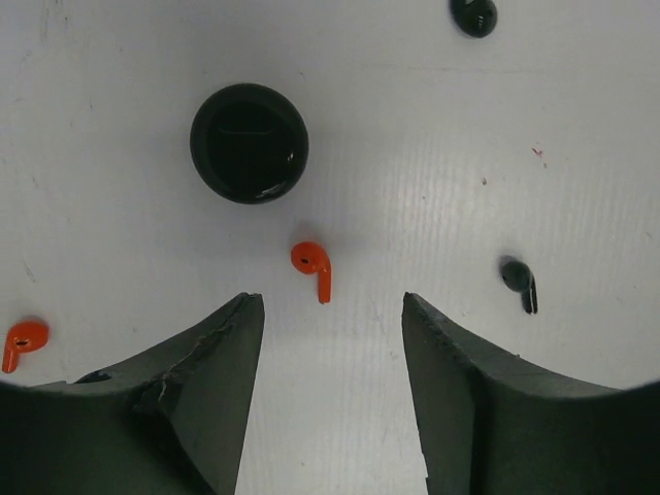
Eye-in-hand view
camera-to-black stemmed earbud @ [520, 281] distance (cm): 19
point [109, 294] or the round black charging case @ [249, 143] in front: round black charging case @ [249, 143]
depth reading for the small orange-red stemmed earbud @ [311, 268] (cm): 19
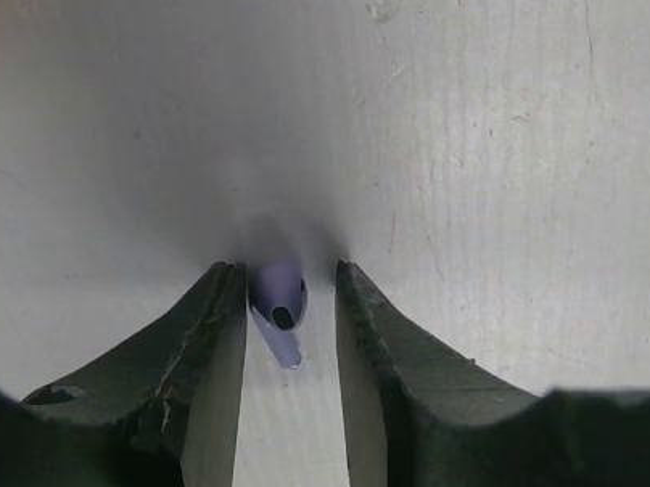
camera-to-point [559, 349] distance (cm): 17
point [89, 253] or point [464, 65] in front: point [464, 65]
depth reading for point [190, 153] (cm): 13
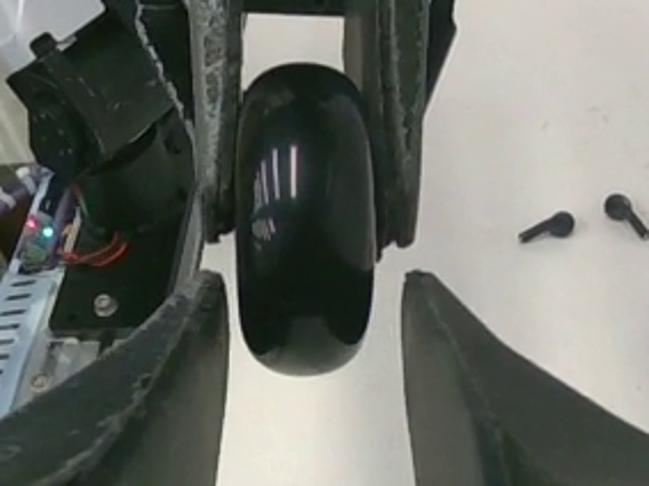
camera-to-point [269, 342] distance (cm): 13
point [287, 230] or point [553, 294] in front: point [287, 230]
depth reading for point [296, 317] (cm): 12
